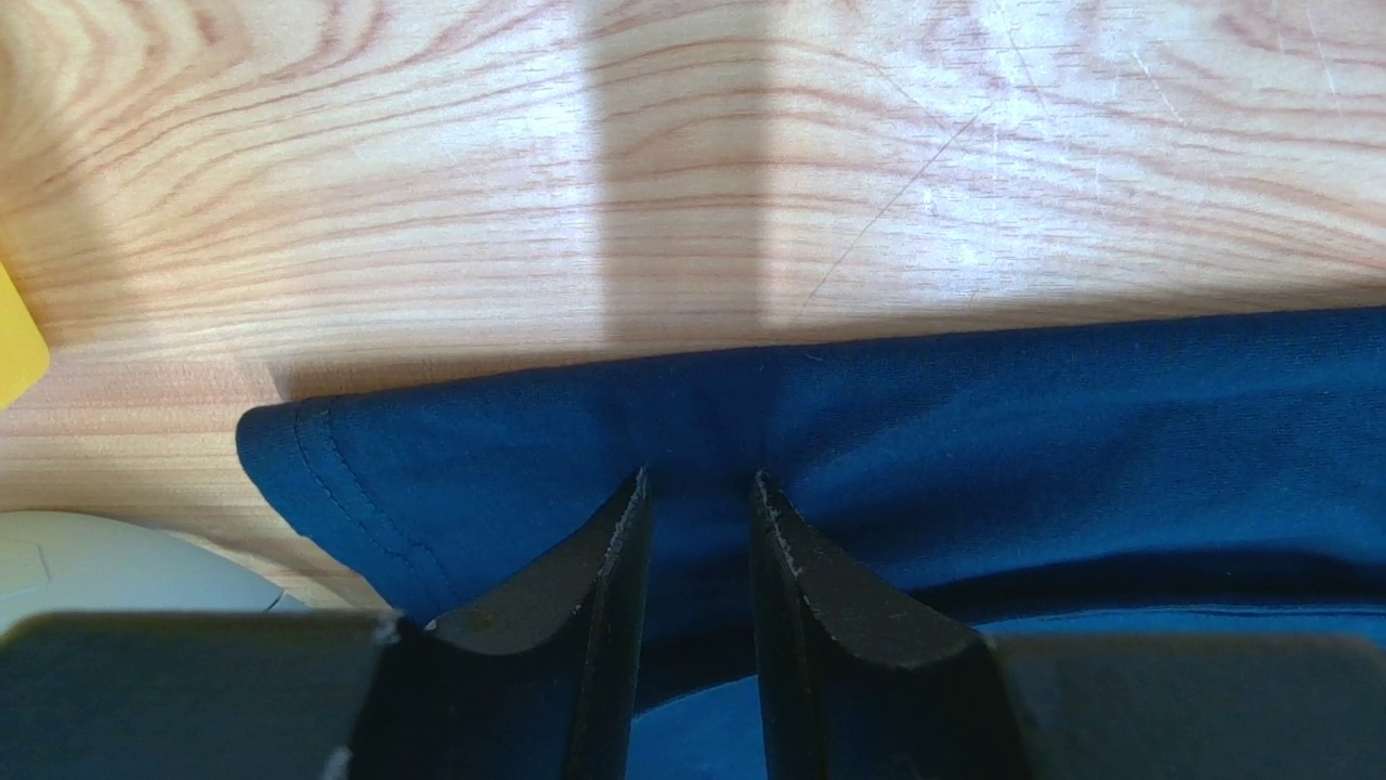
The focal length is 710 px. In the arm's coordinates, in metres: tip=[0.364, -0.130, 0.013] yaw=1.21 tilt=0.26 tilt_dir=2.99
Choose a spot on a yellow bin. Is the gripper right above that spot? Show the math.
Yellow bin: pixel (22, 342)
Spot straight below the gripper: (699, 485)
Gap right in the picture ≈ -0.129 m
Gap up in the picture ≈ 0.033 m
Picture right, in the arm's axes = (cos(yaw), sin(yaw)) = (cos(1.21), sin(1.21)) = (0.353, 0.936)
Picture up, in the arm's axes = (-sin(yaw), cos(yaw)) = (-0.936, 0.353)
Move = gap right × picture right + gap up × picture up = -0.129 × (0.353, 0.936) + 0.033 × (-0.936, 0.353) = (-0.076, -0.109) m
Target = tip + move = (0.364, -0.130) + (-0.076, -0.109) = (0.288, -0.239) m
Length of the move = √((-0.076)² + (-0.109)²) = 0.133 m
Lined up (within 0.02 m)? 0.133 ≥ 0.02, so no
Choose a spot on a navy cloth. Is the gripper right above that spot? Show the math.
Navy cloth: pixel (1105, 478)
Spot straight below the gripper: (699, 485)
Gap right in the picture ≈ 0.081 m
Gap up in the picture ≈ 0.008 m
Picture right, in the arm's axes = (cos(yaw), sin(yaw)) = (cos(1.21), sin(1.21)) = (0.353, 0.936)
Picture up, in the arm's axes = (-sin(yaw), cos(yaw)) = (-0.936, 0.353)
Move = gap right × picture right + gap up × picture up = 0.081 × (0.353, 0.936) + 0.008 × (-0.936, 0.353) = (0.021, 0.079) m
Target = tip + move = (0.364, -0.130) + (0.021, 0.079) = (0.385, -0.051) m
Length of the move = √(0.021² + 0.079²) = 0.082 m
Lined up (within 0.02 m)? 0.082 ≥ 0.02, so no
